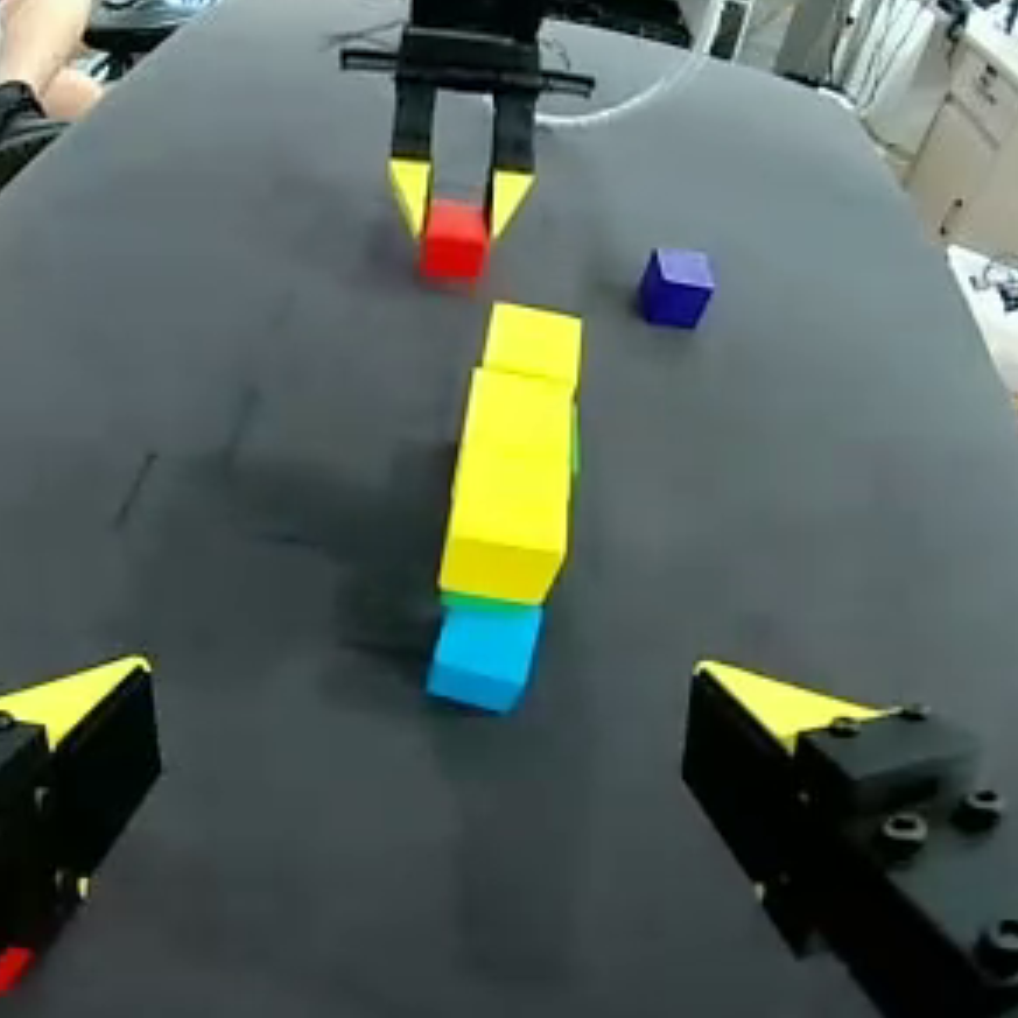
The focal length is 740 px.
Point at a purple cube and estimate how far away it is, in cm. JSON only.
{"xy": [676, 285], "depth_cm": 36.5}
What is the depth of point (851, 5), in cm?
209.8
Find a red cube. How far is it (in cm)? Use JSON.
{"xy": [449, 257], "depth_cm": 36.6}
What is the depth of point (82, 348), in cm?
33.5
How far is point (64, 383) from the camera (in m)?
0.319
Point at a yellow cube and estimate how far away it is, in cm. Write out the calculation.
Pixel: (529, 337)
Edge pixels: (487, 334), (579, 354)
Size in the image = sqrt((579 - 487)**2 + (354 - 334)**2) = 94 px
Physical size ~ 3.1 cm
Distance from the camera = focal length * physical size / size in the image = 740 * 3.1 / 94 = 24.4 cm
